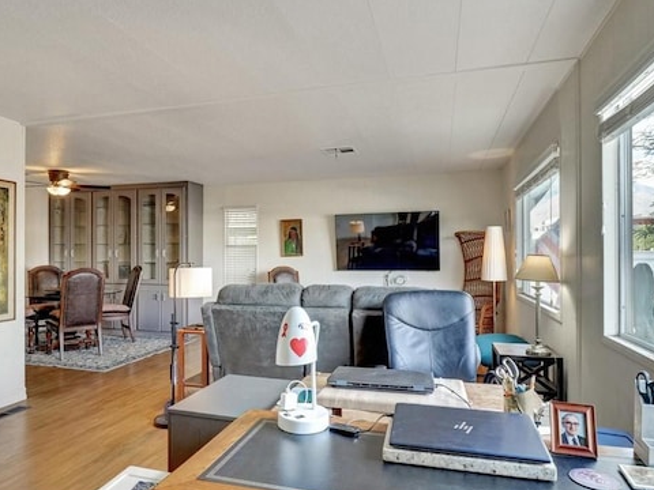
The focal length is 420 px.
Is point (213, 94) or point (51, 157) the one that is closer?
point (213, 94)

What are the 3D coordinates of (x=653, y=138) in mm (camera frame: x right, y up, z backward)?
(1330, 432, -1855)

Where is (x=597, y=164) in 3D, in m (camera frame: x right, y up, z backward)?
(1.37, 0.41, -2.29)

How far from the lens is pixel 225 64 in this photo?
255 centimetres

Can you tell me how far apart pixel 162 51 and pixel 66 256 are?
5853 mm

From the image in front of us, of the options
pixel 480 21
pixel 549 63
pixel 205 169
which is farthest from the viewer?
pixel 205 169

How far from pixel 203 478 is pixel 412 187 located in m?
5.84

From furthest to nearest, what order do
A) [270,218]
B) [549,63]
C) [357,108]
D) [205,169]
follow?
[270,218], [205,169], [357,108], [549,63]

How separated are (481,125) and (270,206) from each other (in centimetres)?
371

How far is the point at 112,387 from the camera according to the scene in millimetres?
3770

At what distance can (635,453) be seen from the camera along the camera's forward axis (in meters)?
0.99

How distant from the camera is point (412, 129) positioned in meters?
4.04

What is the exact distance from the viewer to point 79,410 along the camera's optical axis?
317cm

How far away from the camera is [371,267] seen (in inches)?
249

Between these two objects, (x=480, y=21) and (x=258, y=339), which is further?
(x=258, y=339)

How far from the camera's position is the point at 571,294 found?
8.79 feet

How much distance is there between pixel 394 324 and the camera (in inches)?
97.8

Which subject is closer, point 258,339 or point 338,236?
point 258,339

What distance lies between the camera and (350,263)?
21.0 feet

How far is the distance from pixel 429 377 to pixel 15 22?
2.49 m

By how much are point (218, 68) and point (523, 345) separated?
2986 millimetres

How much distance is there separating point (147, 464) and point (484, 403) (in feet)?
6.24

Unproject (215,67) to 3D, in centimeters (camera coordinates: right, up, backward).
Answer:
(-68, 107, -257)
